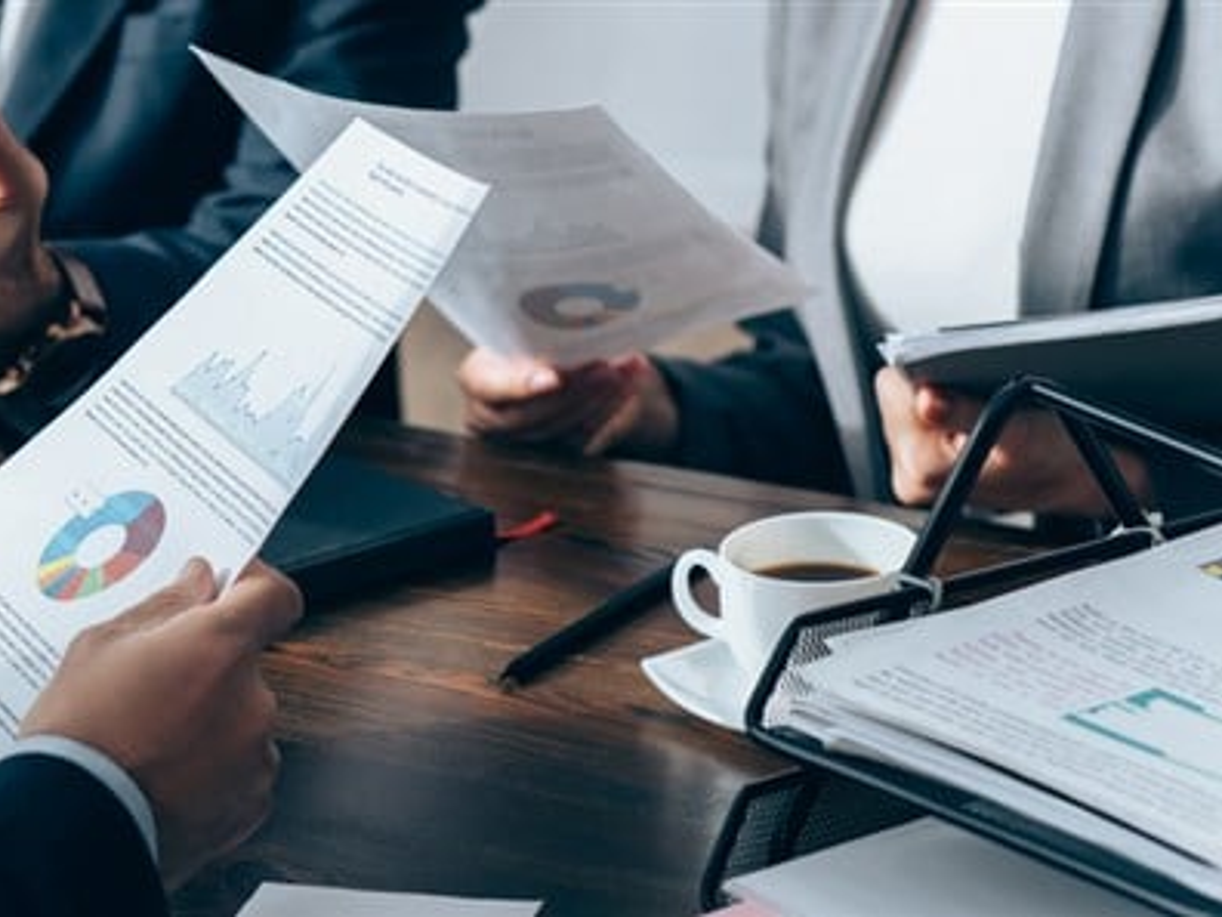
* **max dimension of the white coffee cup seen at column 788, row 575:** 0.10 metres
* **the black ballpoint pen seen at column 587, row 628 width, estimated:** 0.01 metres
* **camera depth of the black ballpoint pen seen at column 587, row 628:** 1.46 metres
